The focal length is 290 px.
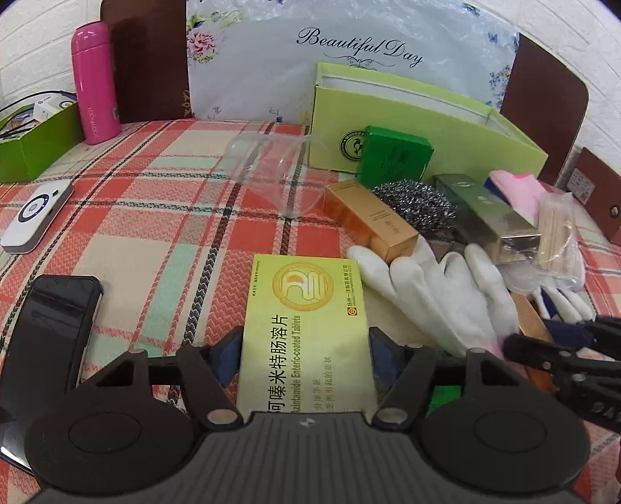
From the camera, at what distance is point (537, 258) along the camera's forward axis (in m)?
0.189

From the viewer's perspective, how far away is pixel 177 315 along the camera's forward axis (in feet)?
0.533

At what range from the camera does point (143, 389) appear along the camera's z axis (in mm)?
66

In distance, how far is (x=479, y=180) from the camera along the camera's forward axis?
27.2cm

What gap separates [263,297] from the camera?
0.494 feet

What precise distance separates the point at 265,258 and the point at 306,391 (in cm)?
8.0

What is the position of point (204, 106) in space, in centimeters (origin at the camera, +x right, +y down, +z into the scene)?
(-15.5, -23.7, 37.2)

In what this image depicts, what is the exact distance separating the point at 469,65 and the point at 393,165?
0.253m

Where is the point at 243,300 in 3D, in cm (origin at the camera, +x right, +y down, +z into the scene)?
(-3.9, 2.4, 17.7)

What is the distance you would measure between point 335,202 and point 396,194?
0.050 m

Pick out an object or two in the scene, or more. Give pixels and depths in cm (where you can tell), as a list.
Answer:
- pink thermos (95,83): 26.8 cm
- open light-green box (408,128): 24.0 cm
- black phone (51,341)
- steel scourer (415,206): 21.1 cm

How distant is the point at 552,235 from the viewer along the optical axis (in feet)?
0.623

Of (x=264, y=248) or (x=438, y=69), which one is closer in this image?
(x=264, y=248)

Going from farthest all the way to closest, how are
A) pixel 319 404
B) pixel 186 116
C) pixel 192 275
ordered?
pixel 186 116
pixel 192 275
pixel 319 404

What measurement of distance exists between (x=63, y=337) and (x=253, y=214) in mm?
172

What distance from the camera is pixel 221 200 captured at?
23.7 cm

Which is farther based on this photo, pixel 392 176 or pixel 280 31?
pixel 280 31

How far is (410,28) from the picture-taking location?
0.273 meters
